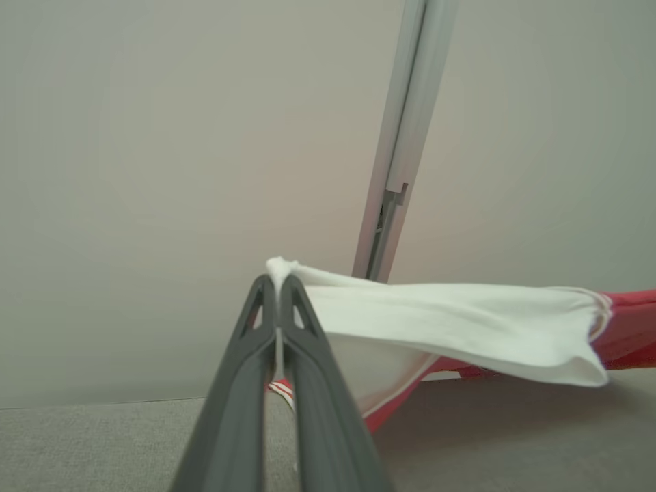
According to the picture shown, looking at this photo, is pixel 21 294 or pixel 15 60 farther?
pixel 21 294

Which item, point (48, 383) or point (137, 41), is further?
point (48, 383)

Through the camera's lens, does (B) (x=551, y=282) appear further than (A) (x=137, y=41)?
Yes

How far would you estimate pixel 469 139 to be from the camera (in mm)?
517

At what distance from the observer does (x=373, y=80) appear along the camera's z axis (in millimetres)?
458

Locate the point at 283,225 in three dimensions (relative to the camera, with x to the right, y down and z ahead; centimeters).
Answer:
(-6.6, -3.0, 49.0)

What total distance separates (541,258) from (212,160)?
58.7 centimetres

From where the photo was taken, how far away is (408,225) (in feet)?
1.783

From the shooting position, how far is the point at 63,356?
0.455 meters

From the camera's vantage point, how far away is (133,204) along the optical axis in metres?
0.415

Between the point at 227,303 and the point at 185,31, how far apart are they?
1.196 feet

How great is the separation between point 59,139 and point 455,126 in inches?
20.53

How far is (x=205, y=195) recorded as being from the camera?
44.0cm

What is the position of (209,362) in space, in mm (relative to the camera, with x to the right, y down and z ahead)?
(-199, 197, 534)

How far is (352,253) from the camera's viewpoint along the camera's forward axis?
0.543m

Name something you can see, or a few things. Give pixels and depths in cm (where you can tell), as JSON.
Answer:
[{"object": "white sleeve", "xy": [448, 328]}, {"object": "upright metal post", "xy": [402, 137], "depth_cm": 49.8}]

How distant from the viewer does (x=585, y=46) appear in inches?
20.33

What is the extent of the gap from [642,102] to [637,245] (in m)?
0.273
